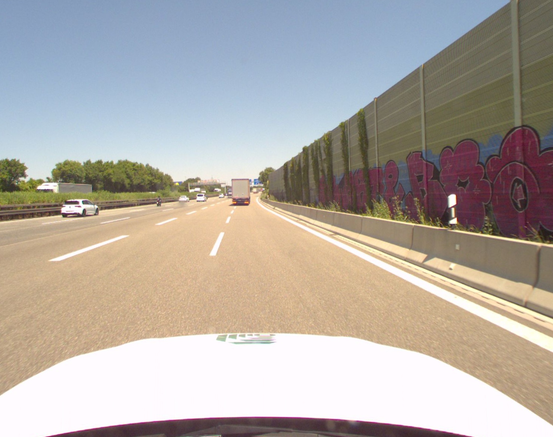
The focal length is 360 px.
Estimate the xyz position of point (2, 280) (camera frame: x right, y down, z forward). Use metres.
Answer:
(-5.35, 1.19, 6.68)

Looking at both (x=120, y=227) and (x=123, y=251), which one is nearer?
(x=123, y=251)

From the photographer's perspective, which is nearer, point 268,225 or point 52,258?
point 52,258

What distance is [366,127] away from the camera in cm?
1708

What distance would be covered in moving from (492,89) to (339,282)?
6.03 metres

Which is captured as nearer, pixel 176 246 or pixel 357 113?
pixel 176 246

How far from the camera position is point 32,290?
19.5ft

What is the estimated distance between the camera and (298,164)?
35404 millimetres

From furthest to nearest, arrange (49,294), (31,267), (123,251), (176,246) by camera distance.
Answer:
(176,246), (123,251), (31,267), (49,294)

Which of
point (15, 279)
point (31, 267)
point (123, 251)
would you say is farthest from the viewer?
point (123, 251)

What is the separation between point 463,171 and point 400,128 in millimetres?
3986

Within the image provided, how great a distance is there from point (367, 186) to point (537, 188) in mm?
9476

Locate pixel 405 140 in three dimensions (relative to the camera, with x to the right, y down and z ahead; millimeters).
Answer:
(4468, -2744, 13251)

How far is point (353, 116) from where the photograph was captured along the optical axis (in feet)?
62.0

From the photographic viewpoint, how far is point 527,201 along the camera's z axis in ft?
26.5

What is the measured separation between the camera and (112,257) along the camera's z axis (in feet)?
30.5

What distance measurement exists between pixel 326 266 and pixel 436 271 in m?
2.10

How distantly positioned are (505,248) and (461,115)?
5363 millimetres

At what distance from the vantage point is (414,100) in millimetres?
12448

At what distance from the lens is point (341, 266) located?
26.1 ft

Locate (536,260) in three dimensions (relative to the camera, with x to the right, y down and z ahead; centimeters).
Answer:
(345, 54, 532)

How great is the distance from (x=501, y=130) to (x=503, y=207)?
170 cm

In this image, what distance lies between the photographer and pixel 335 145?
893 inches
